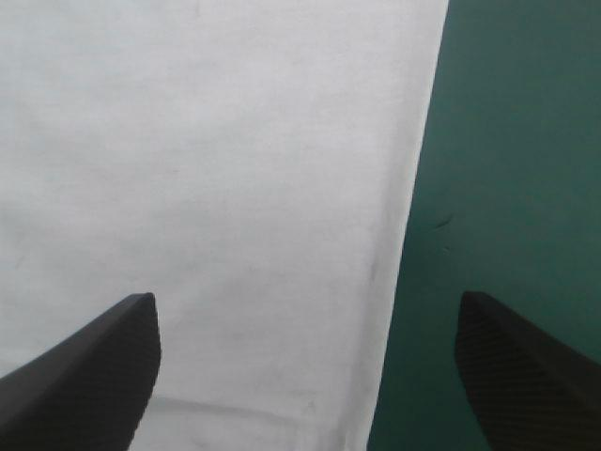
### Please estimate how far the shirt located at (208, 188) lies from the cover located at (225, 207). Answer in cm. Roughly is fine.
Close to 1 centimetre.

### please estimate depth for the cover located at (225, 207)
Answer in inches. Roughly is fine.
8 inches, roughly.

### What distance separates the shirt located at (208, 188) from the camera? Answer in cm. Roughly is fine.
About 19 centimetres.

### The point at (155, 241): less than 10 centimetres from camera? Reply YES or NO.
NO

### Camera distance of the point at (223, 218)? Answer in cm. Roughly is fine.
It's roughly 19 centimetres from the lens.

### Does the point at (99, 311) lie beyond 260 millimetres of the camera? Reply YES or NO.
NO

